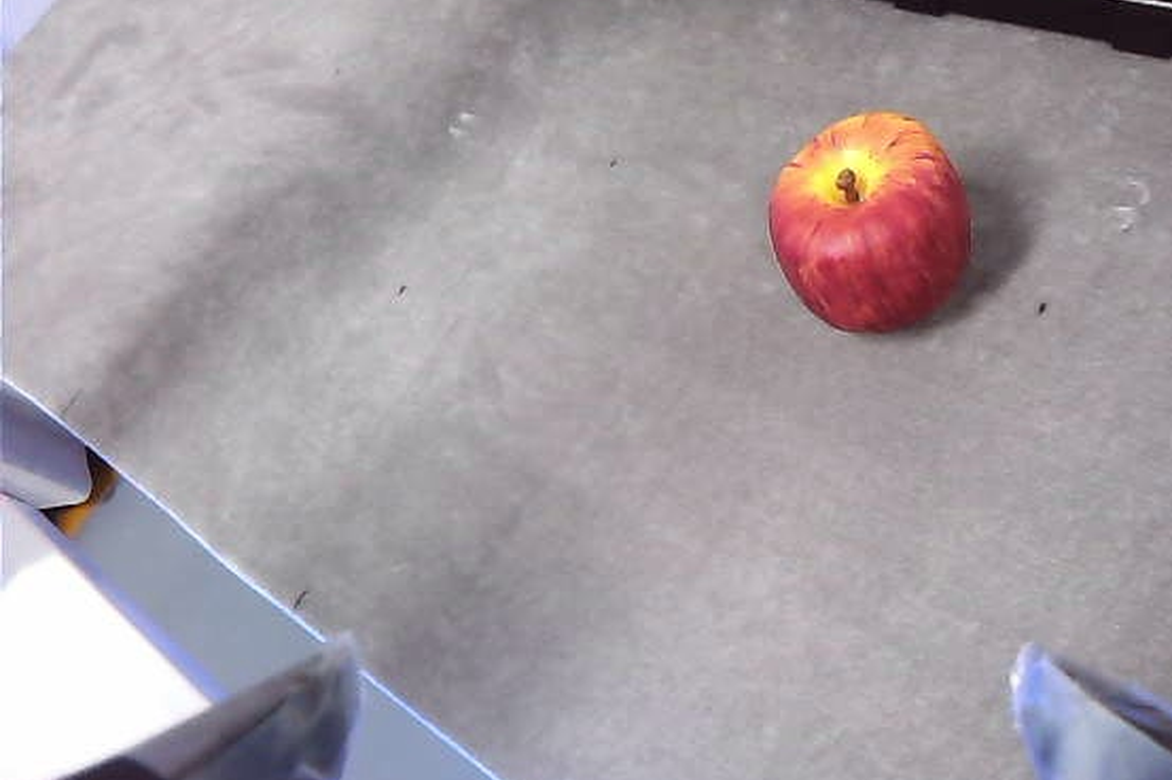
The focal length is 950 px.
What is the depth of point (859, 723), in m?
0.323
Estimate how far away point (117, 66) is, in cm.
64.7
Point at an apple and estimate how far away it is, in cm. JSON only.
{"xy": [869, 213], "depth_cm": 31.9}
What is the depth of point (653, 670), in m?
0.354
